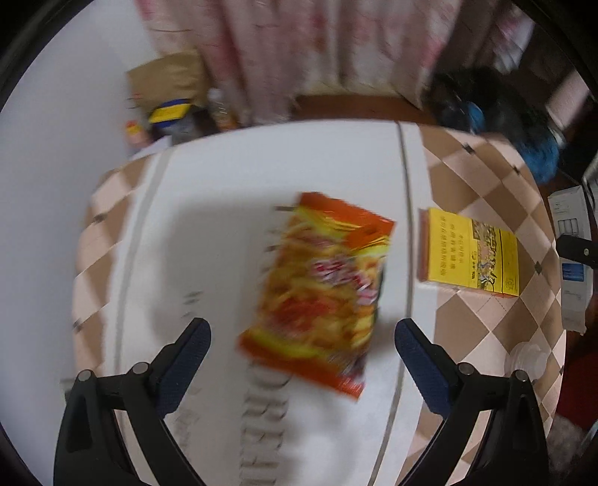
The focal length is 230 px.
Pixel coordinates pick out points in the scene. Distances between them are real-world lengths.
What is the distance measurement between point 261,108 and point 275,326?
2.277 ft

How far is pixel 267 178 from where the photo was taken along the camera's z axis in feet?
0.530

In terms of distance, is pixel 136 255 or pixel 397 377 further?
pixel 136 255

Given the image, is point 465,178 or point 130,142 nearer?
point 465,178

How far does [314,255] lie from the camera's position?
0.122 m

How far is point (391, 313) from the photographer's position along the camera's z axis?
132 mm

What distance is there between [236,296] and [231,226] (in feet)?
0.159

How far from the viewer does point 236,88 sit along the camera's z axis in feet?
1.770

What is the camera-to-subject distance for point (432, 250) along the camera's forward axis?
0.129 meters

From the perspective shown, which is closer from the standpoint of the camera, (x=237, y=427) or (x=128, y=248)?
(x=237, y=427)

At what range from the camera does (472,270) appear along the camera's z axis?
0.123 metres

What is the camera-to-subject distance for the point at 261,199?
0.516ft

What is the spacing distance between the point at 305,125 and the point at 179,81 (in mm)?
716

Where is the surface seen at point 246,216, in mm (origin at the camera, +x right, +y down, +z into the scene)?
(-37, -26, 154)

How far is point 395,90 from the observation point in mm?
761

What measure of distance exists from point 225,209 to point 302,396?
136mm

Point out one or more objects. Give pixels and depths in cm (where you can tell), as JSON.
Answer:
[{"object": "yellow box", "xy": [471, 254], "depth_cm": 12.6}, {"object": "table", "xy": [497, 179]}, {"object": "clear lid", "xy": [527, 359]}, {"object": "cardboard box", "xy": [168, 82], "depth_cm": 51.5}]

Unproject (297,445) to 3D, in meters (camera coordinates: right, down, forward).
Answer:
(-0.002, 0.125, 0.110)
